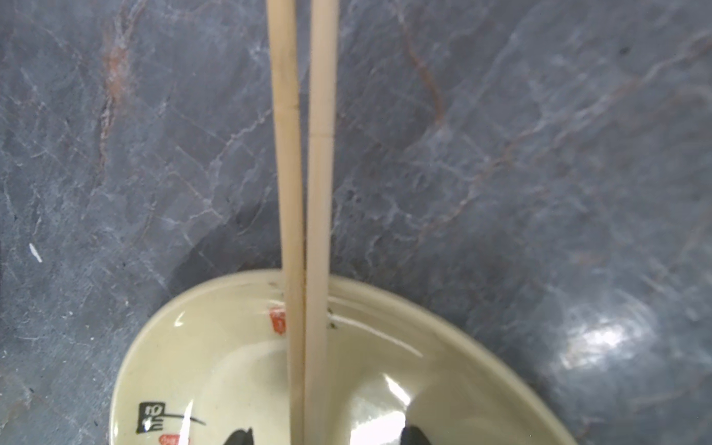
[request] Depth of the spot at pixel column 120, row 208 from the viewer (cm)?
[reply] 11.6 centimeters
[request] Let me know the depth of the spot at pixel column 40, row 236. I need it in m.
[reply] 0.131 meters
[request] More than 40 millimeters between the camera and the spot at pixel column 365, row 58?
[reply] Yep
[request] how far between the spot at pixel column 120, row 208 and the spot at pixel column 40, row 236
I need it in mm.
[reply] 49 millimeters
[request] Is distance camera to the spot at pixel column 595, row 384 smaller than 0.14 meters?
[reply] Yep
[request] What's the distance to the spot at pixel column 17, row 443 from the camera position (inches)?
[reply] 6.3 inches
